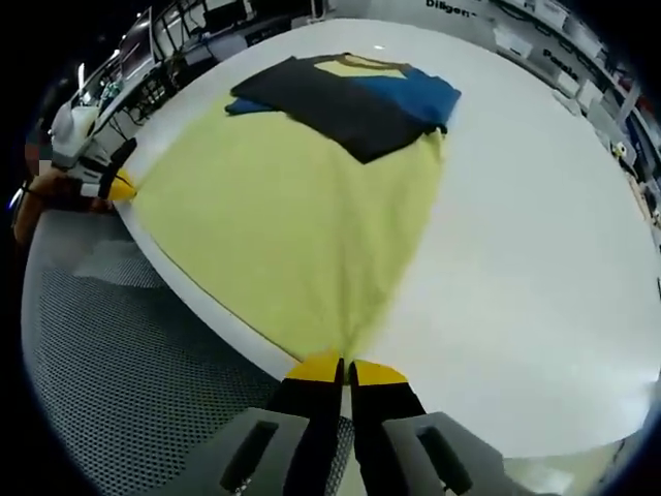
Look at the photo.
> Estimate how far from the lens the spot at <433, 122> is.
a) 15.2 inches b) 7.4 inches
b
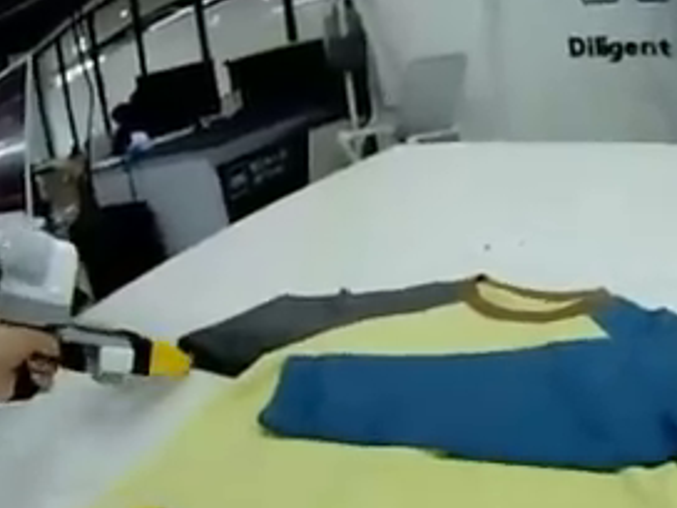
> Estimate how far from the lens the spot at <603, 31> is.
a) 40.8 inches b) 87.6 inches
b
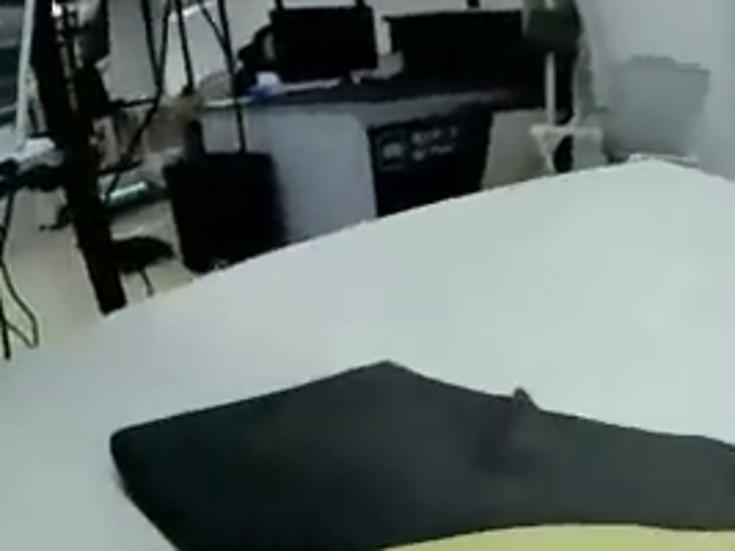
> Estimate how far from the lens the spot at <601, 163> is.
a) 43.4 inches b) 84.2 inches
b
